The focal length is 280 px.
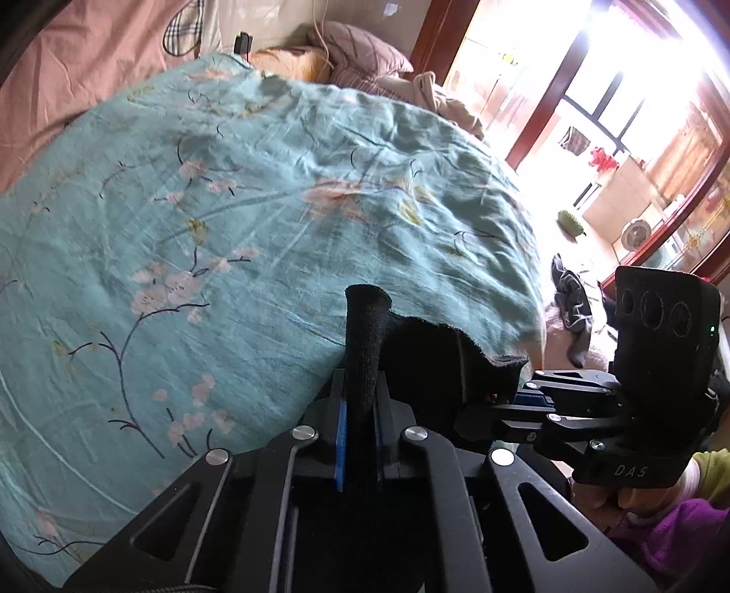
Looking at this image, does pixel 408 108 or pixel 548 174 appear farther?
pixel 548 174

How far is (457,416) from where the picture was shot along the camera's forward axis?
12.4cm

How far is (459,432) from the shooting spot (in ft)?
0.402

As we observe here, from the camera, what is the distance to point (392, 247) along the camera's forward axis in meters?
0.202

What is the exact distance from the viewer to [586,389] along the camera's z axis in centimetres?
13.1

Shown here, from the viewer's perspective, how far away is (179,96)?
0.892 feet

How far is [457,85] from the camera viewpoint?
137.0 centimetres

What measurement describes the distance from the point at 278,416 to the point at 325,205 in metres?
0.159

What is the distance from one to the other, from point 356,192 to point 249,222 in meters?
0.090

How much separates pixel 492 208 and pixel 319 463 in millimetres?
279

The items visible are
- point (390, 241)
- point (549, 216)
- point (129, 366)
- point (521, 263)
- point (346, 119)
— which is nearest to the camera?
point (129, 366)

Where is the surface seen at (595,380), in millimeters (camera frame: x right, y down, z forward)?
(168, 52, 143)

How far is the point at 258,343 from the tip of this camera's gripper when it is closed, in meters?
0.063

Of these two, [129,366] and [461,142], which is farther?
[461,142]

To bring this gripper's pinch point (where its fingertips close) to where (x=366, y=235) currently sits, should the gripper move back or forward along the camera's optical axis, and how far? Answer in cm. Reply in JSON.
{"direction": "forward", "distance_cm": 7.0}

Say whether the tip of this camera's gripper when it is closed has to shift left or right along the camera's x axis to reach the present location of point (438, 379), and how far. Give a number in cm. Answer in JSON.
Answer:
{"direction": "right", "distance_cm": 3.9}

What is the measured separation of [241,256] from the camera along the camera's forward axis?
178mm

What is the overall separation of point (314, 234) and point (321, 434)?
15.0 centimetres

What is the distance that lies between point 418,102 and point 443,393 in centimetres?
135.2

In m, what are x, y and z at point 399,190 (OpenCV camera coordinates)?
(0.035, -0.101, 0.228)

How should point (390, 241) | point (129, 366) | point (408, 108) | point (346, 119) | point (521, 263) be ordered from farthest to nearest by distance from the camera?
point (408, 108) > point (346, 119) > point (521, 263) > point (390, 241) > point (129, 366)

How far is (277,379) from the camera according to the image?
0.474 feet

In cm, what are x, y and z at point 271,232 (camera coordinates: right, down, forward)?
(-6.4, -5.5, 19.3)

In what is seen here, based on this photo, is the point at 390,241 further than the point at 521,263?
No

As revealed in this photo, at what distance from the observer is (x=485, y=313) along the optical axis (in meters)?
0.194

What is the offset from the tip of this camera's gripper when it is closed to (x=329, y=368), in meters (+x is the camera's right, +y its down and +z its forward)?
(-0.016, -0.001, 0.022)

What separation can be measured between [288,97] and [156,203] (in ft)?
0.788
